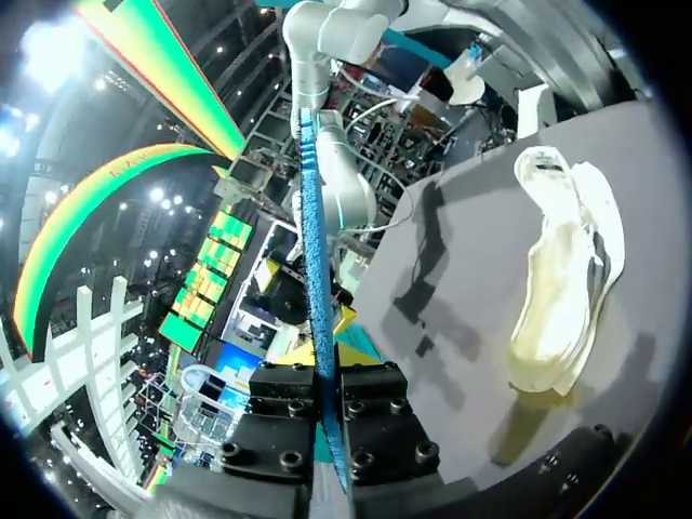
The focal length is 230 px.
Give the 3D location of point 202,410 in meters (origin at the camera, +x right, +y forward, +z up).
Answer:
(-3.470, 4.134, -3.883)

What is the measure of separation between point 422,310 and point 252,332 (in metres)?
7.008

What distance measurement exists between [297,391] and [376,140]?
283.3 cm

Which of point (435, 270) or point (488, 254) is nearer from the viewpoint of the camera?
point (488, 254)

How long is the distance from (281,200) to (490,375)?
2.687 meters

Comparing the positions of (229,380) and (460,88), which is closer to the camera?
(460,88)

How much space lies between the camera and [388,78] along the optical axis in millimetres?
4292

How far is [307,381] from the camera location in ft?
0.246

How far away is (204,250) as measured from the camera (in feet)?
20.536

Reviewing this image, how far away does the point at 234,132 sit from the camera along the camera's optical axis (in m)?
4.837

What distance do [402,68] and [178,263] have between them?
850.1cm

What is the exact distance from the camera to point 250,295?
21.261ft

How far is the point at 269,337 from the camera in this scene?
658.5cm

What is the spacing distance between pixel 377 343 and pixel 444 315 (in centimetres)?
25.4

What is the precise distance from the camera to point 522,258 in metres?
0.281

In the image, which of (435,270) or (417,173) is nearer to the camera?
(435,270)

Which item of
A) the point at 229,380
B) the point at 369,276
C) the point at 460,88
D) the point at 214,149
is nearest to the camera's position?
the point at 369,276

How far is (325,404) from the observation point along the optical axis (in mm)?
84

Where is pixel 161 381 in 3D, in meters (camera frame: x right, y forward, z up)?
(-5.675, 4.905, -3.934)

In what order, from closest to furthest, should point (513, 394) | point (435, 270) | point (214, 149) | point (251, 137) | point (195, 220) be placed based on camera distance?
point (513, 394)
point (435, 270)
point (251, 137)
point (214, 149)
point (195, 220)

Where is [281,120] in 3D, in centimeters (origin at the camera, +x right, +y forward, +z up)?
(-62.9, 216.3, 153.8)

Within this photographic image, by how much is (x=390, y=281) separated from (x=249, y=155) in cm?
213.4

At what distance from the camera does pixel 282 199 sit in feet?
8.682
